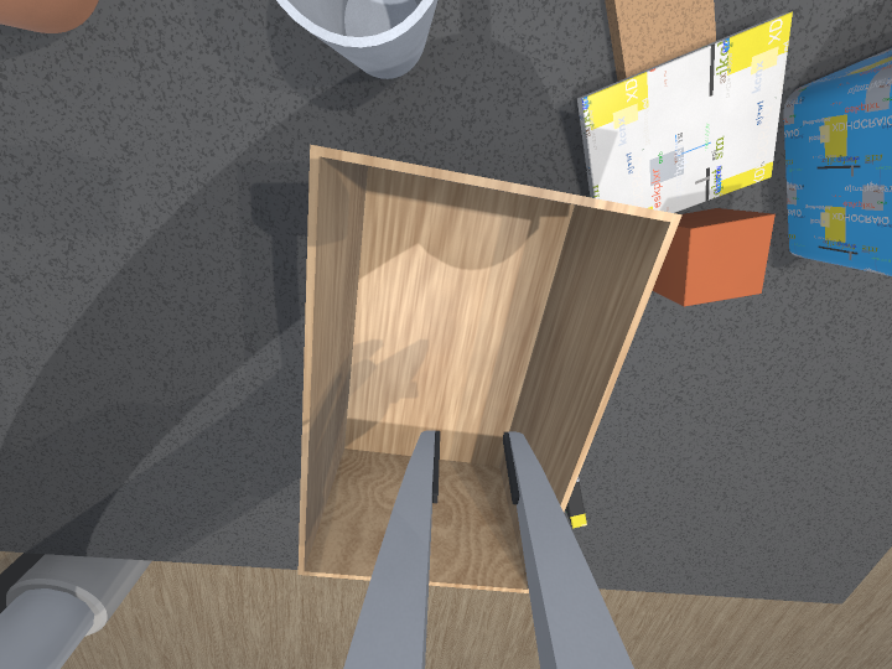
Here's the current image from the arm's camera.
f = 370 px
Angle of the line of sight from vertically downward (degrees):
23°
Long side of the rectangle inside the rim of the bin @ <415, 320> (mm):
223 mm
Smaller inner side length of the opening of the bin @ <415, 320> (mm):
136 mm
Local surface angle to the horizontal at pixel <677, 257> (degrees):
90°
